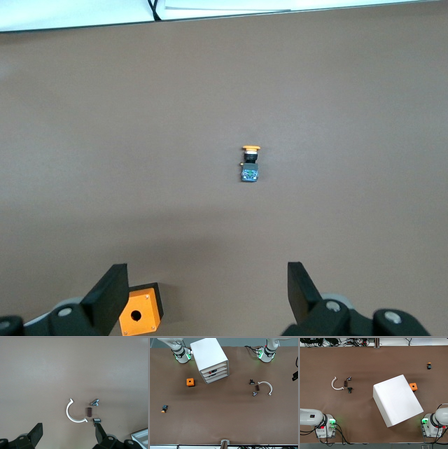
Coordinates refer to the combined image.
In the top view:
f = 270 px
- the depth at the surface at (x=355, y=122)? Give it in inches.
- Maybe 24.0 in.
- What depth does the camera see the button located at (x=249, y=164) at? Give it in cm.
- The button located at (x=249, y=164) sits about 58.4 cm away.
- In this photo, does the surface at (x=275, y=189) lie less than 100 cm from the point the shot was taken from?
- Yep
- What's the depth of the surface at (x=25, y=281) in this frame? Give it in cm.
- 62.0 cm, roughly.
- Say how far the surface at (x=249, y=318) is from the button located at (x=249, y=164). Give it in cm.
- My estimate is 35.0 cm.
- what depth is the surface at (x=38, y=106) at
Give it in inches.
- Looks like 24.6 in.
